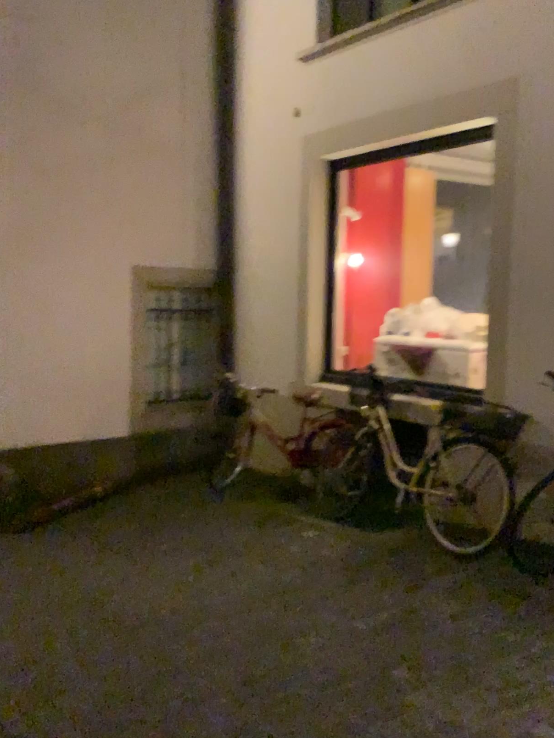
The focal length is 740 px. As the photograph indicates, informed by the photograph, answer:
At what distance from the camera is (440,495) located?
15.7ft

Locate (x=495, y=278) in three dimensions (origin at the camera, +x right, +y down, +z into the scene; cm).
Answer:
(139, -57, 467)

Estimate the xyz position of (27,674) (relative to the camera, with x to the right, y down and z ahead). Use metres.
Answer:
(-1.09, 1.33, 3.28)

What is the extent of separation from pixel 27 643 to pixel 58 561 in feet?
4.48

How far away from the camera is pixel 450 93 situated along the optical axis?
4.81 meters

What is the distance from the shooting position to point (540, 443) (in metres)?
4.42

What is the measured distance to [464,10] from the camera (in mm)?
4690

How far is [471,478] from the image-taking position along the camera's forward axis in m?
4.65

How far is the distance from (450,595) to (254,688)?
132 cm

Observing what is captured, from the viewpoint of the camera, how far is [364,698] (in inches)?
113

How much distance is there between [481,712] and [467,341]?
8.81 ft

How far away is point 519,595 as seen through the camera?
3796mm

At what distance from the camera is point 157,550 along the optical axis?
5.01m

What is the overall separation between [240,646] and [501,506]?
80.7 inches

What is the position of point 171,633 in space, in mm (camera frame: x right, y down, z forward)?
(-508, 1275, 3619)

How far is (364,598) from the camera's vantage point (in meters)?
3.90

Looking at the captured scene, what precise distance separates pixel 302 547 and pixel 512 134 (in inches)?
115
